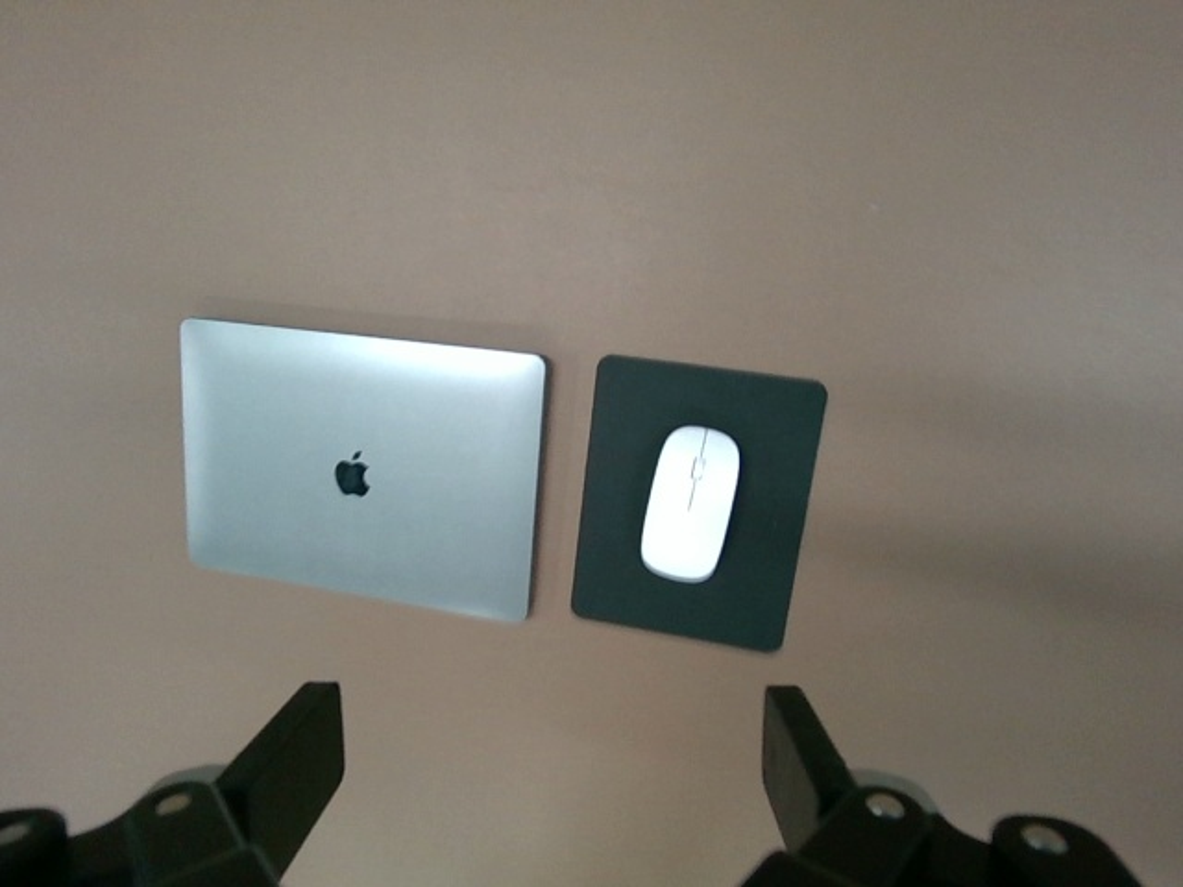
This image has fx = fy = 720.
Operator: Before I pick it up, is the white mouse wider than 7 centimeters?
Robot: no
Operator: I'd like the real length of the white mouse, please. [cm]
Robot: 11.2 centimeters
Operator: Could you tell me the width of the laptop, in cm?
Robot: 21.1 centimeters
